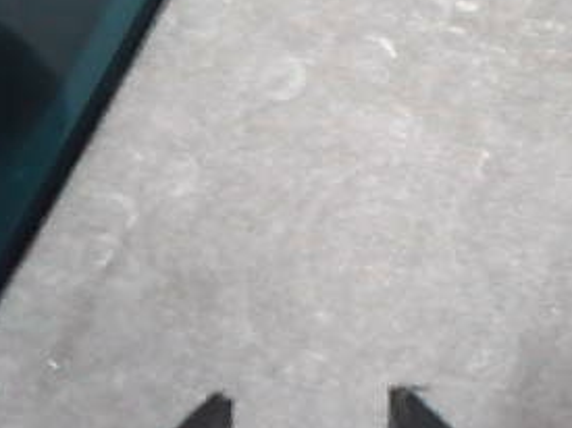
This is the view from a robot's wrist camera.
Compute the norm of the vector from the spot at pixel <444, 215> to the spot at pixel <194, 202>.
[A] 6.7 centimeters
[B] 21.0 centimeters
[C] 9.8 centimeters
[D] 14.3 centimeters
[A]
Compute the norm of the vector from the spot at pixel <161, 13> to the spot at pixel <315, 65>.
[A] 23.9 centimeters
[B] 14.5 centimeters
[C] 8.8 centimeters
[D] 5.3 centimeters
[D]
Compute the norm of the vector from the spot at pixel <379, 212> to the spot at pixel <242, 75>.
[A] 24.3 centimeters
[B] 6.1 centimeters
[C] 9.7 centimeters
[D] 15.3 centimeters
[B]
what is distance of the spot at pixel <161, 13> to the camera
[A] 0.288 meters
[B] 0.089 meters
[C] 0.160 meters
[A]
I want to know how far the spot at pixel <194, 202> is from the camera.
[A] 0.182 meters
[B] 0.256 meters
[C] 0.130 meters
[B]
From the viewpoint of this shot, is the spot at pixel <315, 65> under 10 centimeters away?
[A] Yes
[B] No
[B]
